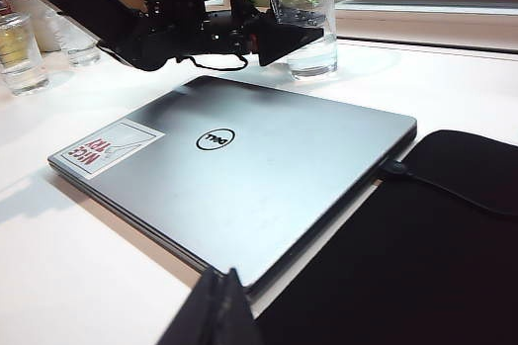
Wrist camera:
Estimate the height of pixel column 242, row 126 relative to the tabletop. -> It's 0.8 inches up.
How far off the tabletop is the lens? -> It's 9.3 inches up.
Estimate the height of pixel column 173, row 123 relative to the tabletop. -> Its height is 0.7 inches.
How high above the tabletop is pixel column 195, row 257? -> It's 0.6 inches up.
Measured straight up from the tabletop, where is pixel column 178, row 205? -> It's 0.7 inches up.
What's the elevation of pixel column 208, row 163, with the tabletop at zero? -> Its height is 0.7 inches.
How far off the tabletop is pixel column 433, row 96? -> It's 0.0 inches up.
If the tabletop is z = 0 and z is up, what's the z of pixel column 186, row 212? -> It's 0.7 inches up.
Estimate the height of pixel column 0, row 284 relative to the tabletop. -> It's 0.0 inches up.
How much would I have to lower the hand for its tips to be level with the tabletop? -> The drop is 6.4 inches.
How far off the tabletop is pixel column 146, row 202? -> It's 0.7 inches up.
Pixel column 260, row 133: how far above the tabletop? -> Its height is 0.7 inches.
